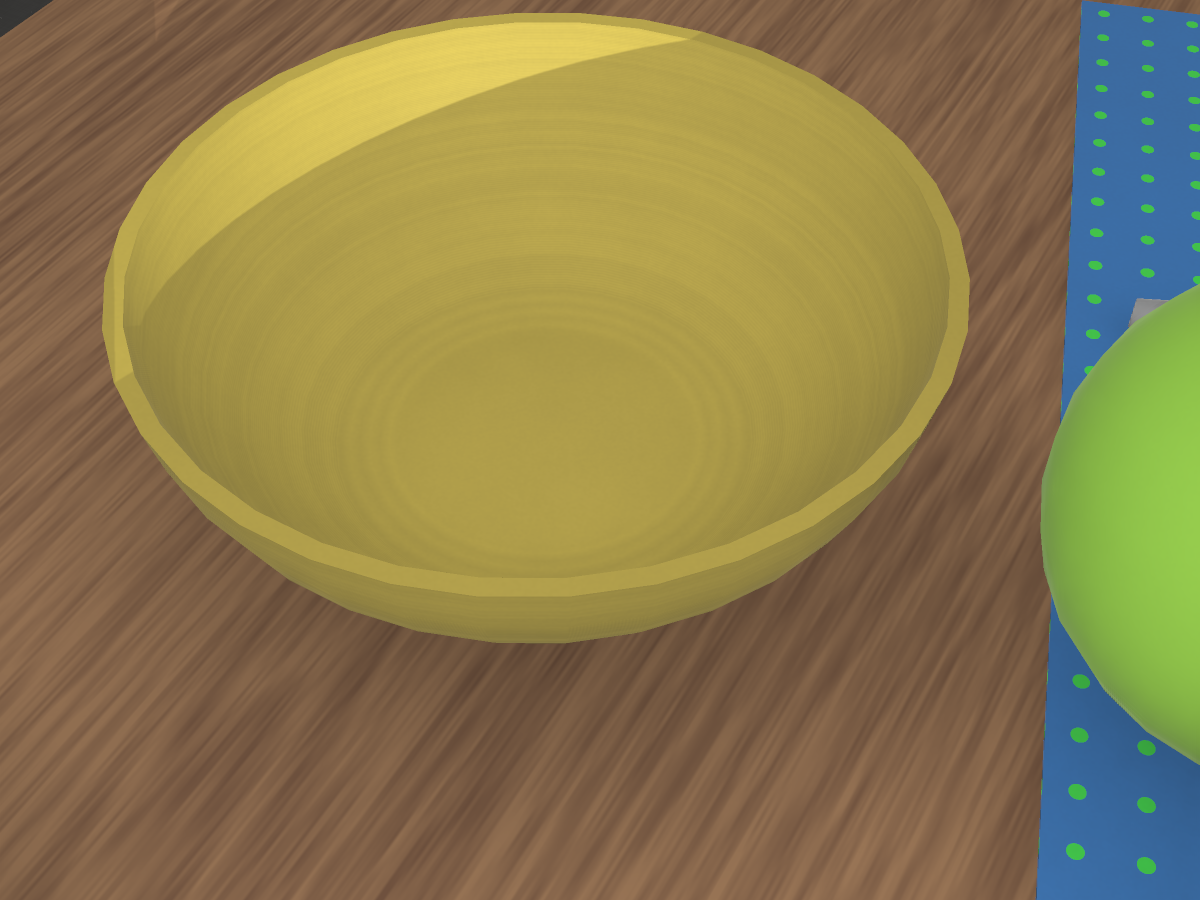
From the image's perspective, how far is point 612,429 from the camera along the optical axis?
0.278 metres

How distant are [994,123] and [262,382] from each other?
0.551 ft

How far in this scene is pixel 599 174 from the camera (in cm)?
30.1

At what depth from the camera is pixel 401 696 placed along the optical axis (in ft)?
0.810

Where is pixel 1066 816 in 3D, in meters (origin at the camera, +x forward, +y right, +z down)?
(0.232, 0.067, 0.053)

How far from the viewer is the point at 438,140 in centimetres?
29.7

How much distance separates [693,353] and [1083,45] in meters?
0.136

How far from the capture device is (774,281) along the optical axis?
11.30 inches

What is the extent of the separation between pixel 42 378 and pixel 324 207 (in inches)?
2.37

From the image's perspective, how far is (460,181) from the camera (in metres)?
0.299

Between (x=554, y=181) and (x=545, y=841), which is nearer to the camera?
(x=545, y=841)

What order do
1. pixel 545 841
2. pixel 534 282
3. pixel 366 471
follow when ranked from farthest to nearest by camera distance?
pixel 534 282, pixel 366 471, pixel 545 841

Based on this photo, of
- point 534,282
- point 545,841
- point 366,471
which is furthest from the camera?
point 534,282

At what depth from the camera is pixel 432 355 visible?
0.290 m

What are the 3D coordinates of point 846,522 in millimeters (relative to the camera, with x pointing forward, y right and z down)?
(223, 34, 10)

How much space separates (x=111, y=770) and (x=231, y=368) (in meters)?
0.068

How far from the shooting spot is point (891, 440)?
0.728 feet

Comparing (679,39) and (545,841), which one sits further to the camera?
(679,39)

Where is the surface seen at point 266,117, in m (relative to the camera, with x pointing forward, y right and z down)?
(0.277, -0.057, -0.057)

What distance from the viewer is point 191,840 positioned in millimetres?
231

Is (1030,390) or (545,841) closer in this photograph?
(545,841)

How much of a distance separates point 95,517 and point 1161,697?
6.71 inches

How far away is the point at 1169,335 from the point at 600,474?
3.82 inches
